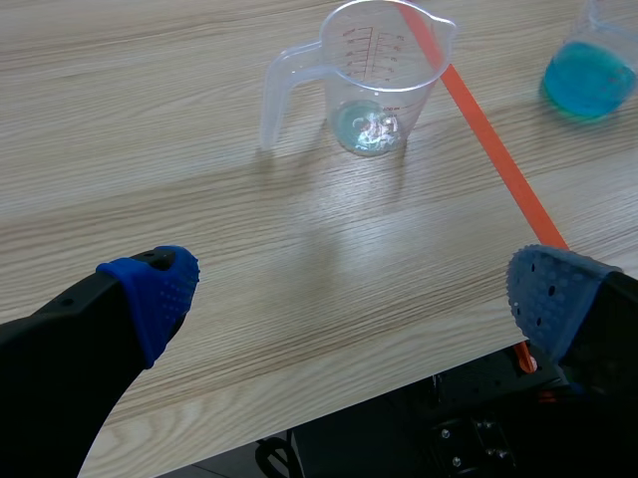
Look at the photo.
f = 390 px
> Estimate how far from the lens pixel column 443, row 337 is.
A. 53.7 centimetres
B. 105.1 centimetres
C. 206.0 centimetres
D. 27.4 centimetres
D.
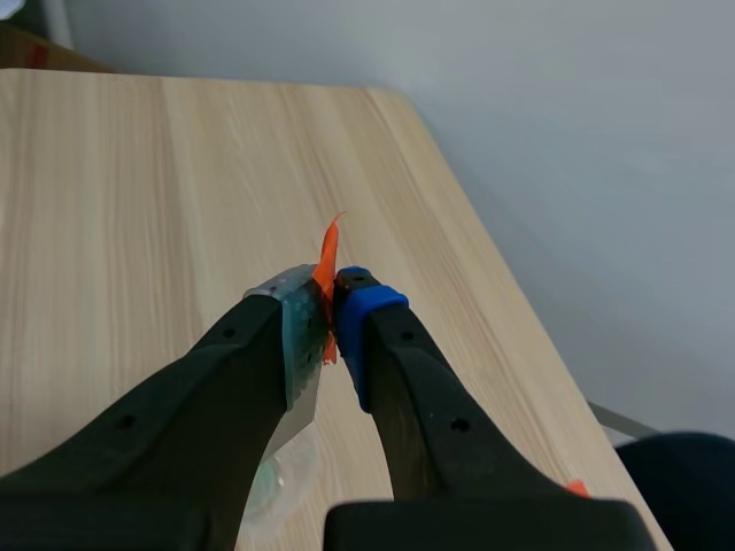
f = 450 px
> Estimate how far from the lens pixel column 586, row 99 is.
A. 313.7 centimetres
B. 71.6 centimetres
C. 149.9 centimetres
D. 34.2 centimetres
B.
